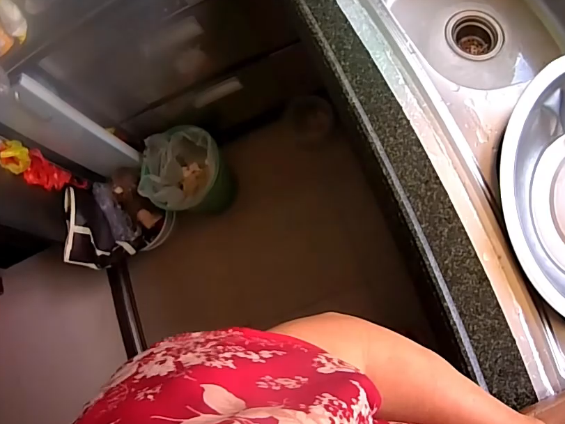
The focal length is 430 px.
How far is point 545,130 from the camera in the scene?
473mm

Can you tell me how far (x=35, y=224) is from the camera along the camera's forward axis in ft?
3.621

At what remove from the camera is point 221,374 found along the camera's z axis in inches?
7.30

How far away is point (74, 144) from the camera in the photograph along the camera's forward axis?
52.31 inches

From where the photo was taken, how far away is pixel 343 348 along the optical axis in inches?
11.08

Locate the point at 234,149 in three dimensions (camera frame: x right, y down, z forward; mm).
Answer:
(-155, -202, 1370)

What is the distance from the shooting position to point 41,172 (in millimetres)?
1144

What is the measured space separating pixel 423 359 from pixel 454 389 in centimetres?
3.7

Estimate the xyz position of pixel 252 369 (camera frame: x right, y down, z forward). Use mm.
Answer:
(-14, 77, 199)

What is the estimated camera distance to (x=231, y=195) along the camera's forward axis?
1.356 m

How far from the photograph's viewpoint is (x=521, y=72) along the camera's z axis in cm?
65.1

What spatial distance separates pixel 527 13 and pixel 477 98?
1.078ft

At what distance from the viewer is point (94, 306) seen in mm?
1457

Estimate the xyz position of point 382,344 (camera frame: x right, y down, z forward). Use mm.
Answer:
(75, 102, 308)
